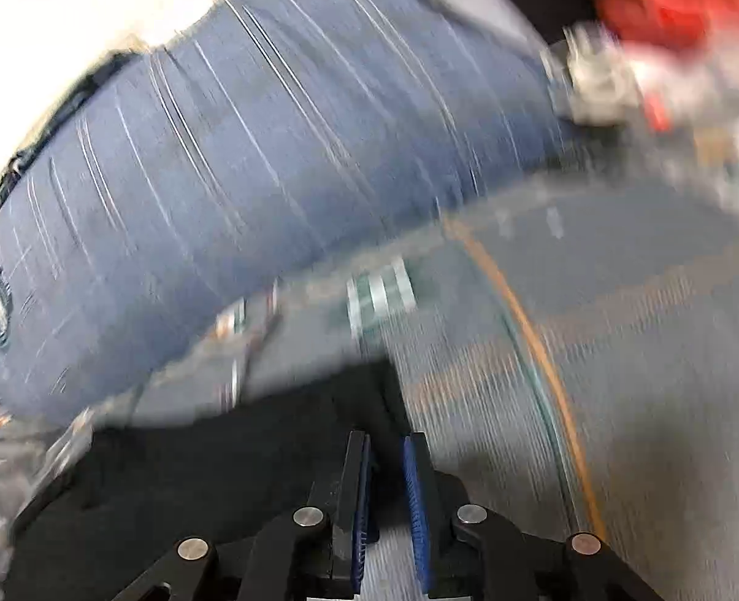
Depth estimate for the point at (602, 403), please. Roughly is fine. Approx. 15 cm.
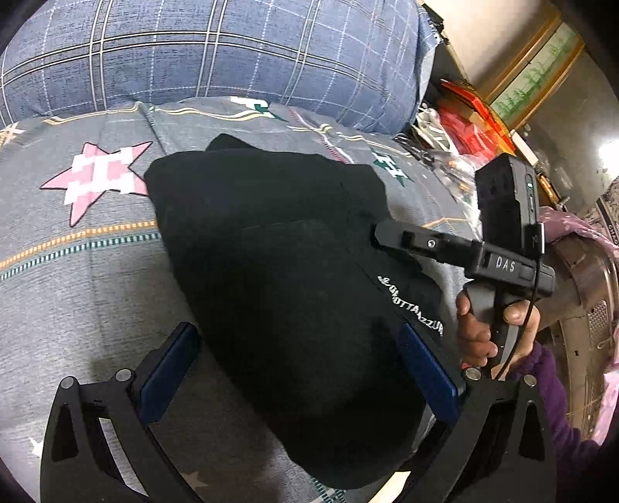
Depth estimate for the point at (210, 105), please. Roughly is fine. Approx. 25 cm.
